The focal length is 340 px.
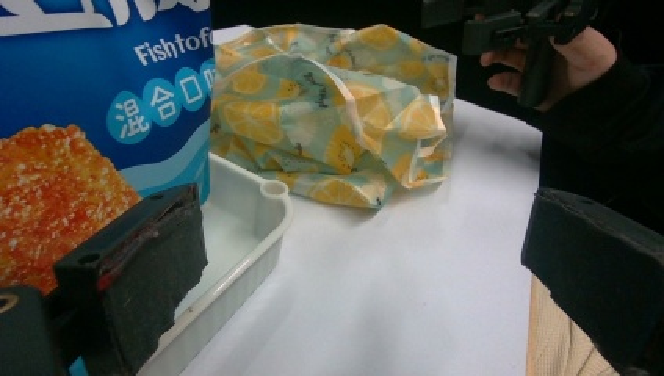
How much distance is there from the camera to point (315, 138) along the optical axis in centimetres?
23.3

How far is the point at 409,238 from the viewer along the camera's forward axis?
24.1 centimetres

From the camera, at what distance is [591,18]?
0.256m

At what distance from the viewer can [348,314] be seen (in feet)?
0.606

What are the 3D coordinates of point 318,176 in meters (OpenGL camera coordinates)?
(-0.010, 0.009, -0.251)

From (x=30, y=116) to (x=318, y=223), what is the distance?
0.561 feet

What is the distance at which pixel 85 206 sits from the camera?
0.339 feet

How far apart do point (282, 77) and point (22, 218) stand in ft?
0.521

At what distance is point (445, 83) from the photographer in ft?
1.153

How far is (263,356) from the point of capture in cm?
15.9

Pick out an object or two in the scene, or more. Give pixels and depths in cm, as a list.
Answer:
- snack bag (94, 118): 9.9 cm

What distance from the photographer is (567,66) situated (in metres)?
0.297

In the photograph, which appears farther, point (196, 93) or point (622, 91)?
point (622, 91)

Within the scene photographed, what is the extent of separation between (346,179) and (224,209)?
0.086 metres

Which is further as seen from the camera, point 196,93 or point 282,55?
point 282,55

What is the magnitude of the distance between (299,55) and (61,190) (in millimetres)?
148

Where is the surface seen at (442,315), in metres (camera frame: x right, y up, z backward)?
(0.063, -0.073, -0.194)

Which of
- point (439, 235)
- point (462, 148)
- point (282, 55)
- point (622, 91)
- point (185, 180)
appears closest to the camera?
point (185, 180)
